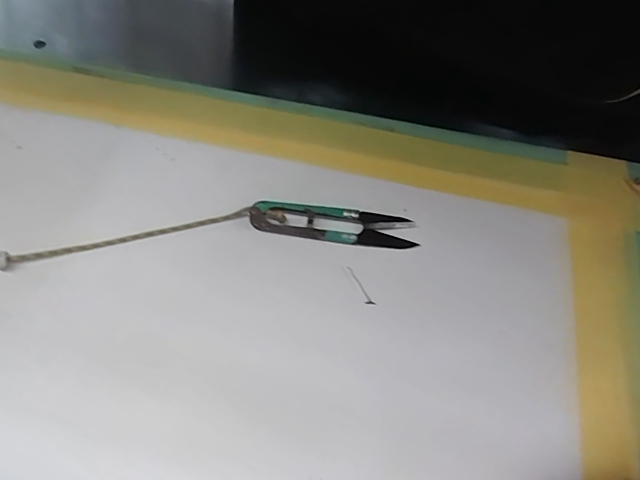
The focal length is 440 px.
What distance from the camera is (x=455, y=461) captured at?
0.789 ft

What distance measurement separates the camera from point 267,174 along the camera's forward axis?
30.5 cm

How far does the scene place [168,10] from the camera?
0.384 m

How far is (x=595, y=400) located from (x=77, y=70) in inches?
16.21

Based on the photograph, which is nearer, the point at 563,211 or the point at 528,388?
the point at 528,388

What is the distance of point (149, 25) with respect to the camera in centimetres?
38.1

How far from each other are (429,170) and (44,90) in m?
0.294

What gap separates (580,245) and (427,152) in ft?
0.371

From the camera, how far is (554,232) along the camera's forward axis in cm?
28.0

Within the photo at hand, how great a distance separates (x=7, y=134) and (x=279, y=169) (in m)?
0.205

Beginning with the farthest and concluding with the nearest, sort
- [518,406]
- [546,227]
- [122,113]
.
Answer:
[122,113] > [546,227] > [518,406]

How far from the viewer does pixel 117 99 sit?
325mm

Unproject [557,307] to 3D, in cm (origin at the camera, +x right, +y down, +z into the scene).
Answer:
(14.3, 4.1, 26.3)

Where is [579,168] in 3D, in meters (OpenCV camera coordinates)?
(0.176, -0.049, 0.296)

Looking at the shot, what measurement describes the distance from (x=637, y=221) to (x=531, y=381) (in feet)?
0.418

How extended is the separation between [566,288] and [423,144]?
13.0 cm

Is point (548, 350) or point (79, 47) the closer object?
point (548, 350)

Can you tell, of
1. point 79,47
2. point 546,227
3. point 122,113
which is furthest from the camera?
point 79,47

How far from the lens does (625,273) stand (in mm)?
264

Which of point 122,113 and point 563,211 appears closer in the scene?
point 563,211

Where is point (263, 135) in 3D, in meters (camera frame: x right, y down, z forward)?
(-0.040, -0.074, 0.308)

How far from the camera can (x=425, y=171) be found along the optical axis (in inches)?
11.65

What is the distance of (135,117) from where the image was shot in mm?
322
